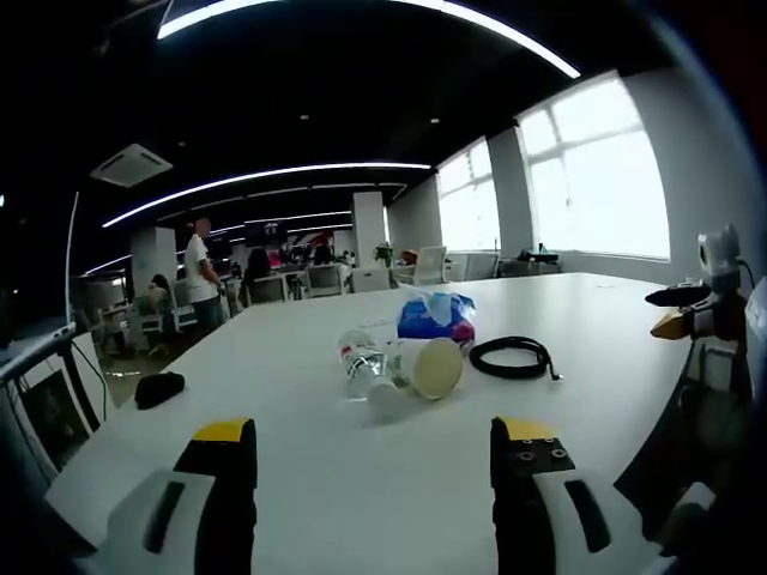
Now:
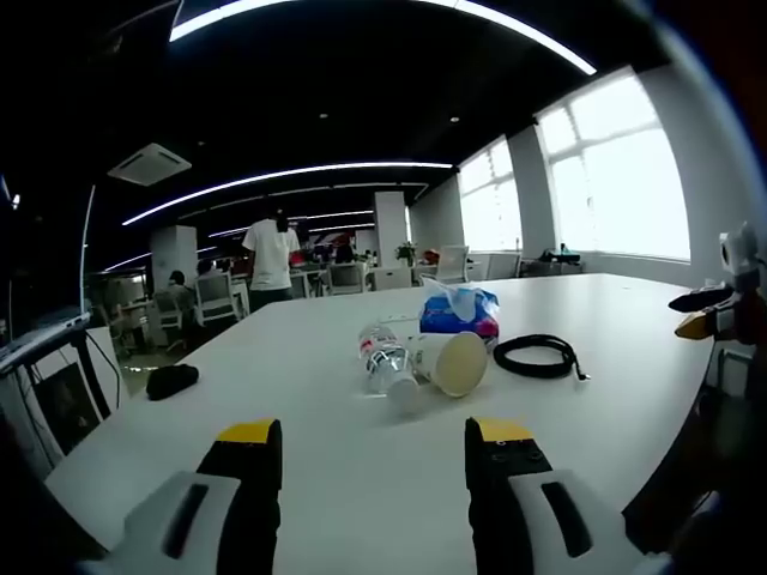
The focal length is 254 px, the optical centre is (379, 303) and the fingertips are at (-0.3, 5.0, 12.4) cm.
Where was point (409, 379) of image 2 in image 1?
[388, 384]
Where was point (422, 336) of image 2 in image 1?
[400, 341]
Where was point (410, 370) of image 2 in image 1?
[389, 375]
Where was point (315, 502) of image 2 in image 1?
[299, 505]
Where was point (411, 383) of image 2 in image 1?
[390, 388]
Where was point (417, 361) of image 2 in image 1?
[395, 366]
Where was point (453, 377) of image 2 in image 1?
[430, 381]
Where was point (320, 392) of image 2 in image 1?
[302, 397]
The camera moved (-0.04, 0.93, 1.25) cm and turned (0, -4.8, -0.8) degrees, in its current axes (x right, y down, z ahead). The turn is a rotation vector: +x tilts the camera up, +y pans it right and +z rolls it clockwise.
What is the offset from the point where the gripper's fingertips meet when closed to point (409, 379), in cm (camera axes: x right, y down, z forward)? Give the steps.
Same point in image 1: (388, 384)
Lens distortion: small
Corrected for the turn = (388, 384) rotated by (0, 4.8, 0.8) degrees = (408, 385)
Shift in y = 385 - 379 = 6 px, too small to triangulate
Depth by eye ~ 23.8 cm
Right of the camera ~ 2.9 cm
Down from the camera ~ 7.3 cm
From the fingertips = (right, down, depth) - fingertips = (2.9, 7.3, 23.8) - (-0.3, 5.0, 12.4) = (3.2, 2.3, 11.4) cm
Between the fingers? no
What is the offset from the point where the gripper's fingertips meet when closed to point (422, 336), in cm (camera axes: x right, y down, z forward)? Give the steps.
Same point in image 1: (400, 341)
Lens distortion: small
Corrected for the turn = (400, 341) rotated by (0, 4.8, 0.8) degrees = (421, 342)
Shift in y = 342 - 336 = 6 px, too small to triangulate
Depth by eye ~ 30.9 cm
Right of the camera = (x - centre x) * depth / focal length = (422 - 379) * 30.9 / 254 = 5.2 cm
Down from the camera = (y - centre y) * depth / focal length = (336 - 303) * 30.9 / 254 = 4.0 cm
From the fingertips = (right, down, depth) - fingertips = (5.2, 4.0, 30.9) - (-0.3, 5.0, 12.4) = (5.5, -1.0, 18.5) cm
Between the fingers? no
